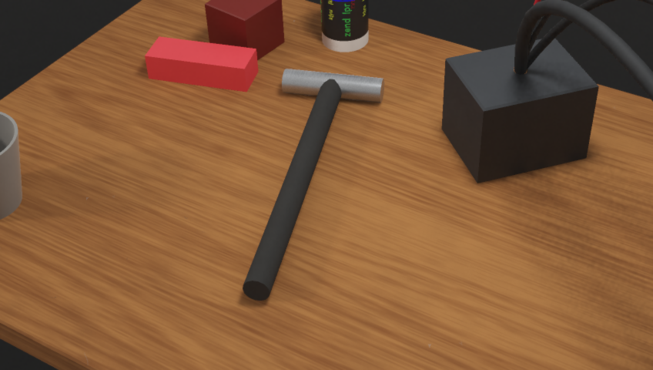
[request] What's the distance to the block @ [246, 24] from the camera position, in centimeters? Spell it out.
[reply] one hundred thirteen centimetres
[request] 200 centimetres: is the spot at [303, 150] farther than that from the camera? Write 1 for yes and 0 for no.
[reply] 0
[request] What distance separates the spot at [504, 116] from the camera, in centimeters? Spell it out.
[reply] ninety-five centimetres
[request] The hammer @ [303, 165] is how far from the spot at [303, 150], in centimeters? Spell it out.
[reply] two centimetres
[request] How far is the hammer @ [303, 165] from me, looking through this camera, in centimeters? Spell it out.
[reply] ninety-eight centimetres
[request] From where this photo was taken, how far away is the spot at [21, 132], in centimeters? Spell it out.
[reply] one hundred eight centimetres
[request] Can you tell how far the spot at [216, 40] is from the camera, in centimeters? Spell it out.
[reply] one hundred eighteen centimetres
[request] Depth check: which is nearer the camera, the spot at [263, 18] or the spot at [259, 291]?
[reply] the spot at [259, 291]
